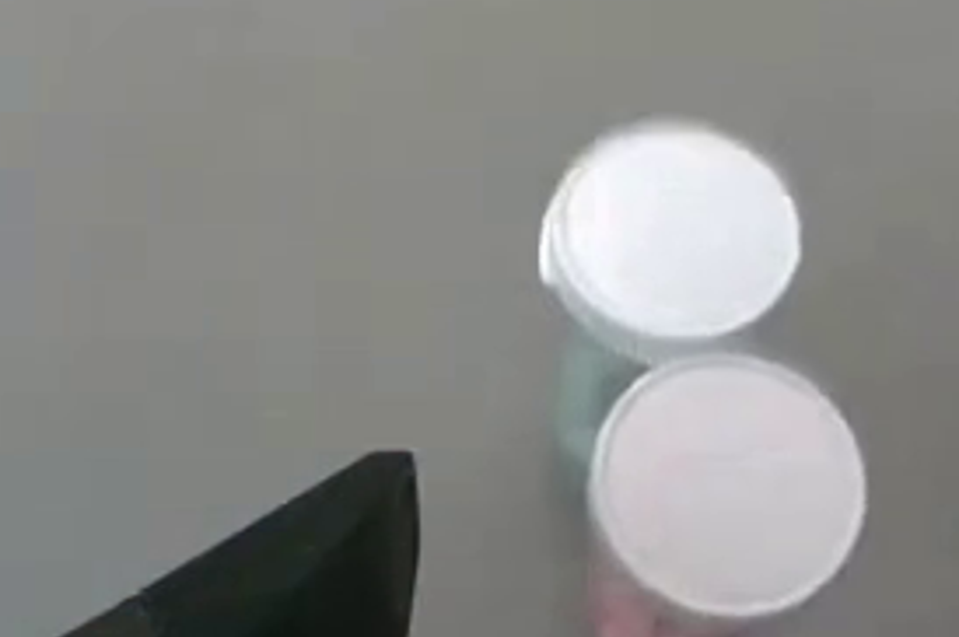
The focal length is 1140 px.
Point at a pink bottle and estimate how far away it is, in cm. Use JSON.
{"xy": [722, 509], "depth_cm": 10.5}
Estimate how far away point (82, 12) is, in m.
0.193
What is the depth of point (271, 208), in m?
0.181
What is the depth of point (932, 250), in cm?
19.0
